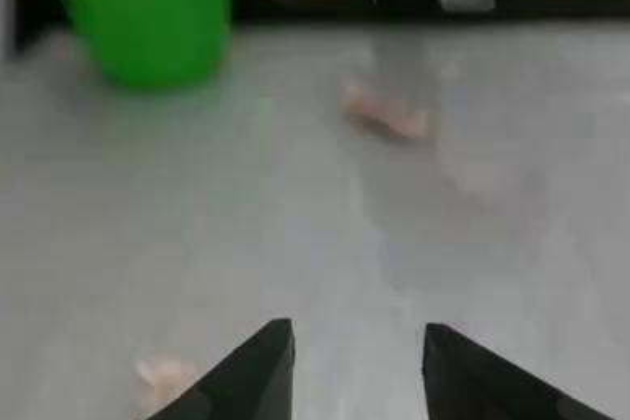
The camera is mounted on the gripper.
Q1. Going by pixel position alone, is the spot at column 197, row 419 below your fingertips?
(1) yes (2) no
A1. 1

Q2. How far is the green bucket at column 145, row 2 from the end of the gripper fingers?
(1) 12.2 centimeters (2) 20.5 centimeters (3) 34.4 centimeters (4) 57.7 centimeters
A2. 3

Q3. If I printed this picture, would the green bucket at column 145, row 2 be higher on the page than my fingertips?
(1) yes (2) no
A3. 1

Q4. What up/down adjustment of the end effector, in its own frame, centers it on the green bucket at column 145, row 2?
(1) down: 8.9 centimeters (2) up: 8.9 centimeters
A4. 2

